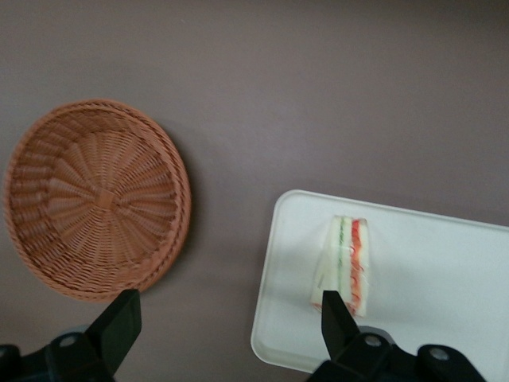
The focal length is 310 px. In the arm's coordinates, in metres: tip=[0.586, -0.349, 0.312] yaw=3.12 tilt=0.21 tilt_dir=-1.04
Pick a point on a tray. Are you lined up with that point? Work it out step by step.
Tray: pixel (430, 294)
Going straight down, the gripper lands at: (270, 232)
Gap right in the picture ≈ 0.232 m
Gap up in the picture ≈ -0.092 m
Picture right, in the arm's axes = (cos(yaw), sin(yaw)) = (cos(3.12), sin(3.12)) = (-1.000, 0.022)
Picture up, in the arm's axes = (-sin(yaw), cos(yaw)) = (-0.022, -1.000)
Move = gap right * picture right + gap up * picture up = 0.232 * (-1.000, 0.022) + (-0.092) * (-0.022, -1.000) = (-0.230, 0.097) m
Target = tip + move = (0.586, -0.349) + (-0.230, 0.097) = (0.356, -0.252) m
Length of the move = sqrt((-0.230)^2 + 0.097^2) = 0.250 m
Lined up (within 0.02 m)? 0.250 >= 0.02, so no
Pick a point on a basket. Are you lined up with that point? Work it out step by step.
Basket: pixel (95, 207)
Going straight down, the gripper lands at: (270, 232)
Gap right in the picture ≈ -0.274 m
Gap up in the picture ≈ 0.041 m
Picture right, in the arm's axes = (cos(yaw), sin(yaw)) = (cos(3.12), sin(3.12)) = (-1.000, 0.022)
Picture up, in the arm's axes = (-sin(yaw), cos(yaw)) = (-0.022, -1.000)
Move = gap right * picture right + gap up * picture up = -0.274 * (-1.000, 0.022) + 0.041 * (-0.022, -1.000) = (0.273, -0.047) m
Target = tip + move = (0.586, -0.349) + (0.273, -0.047) = (0.859, -0.396) m
Length of the move = sqrt(0.273^2 + (-0.047)^2) = 0.277 m
Lined up (within 0.02 m)? 0.277 >= 0.02, so no
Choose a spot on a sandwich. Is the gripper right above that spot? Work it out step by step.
Sandwich: pixel (344, 267)
Going straight down, the gripper lands at: (270, 232)
Gap right in the picture ≈ 0.099 m
Gap up in the picture ≈ -0.038 m
Picture right, in the arm's axes = (cos(yaw), sin(yaw)) = (cos(3.12), sin(3.12)) = (-1.000, 0.022)
Picture up, in the arm's axes = (-sin(yaw), cos(yaw)) = (-0.022, -1.000)
Move = gap right * picture right + gap up * picture up = 0.099 * (-1.000, 0.022) + (-0.038) * (-0.022, -1.000) = (-0.098, 0.040) m
Target = tip + move = (0.586, -0.349) + (-0.098, 0.040) = (0.488, -0.309) m
Length of the move = sqrt((-0.098)^2 + 0.040^2) = 0.106 m
Lined up (within 0.02 m)? 0.106 >= 0.02, so no
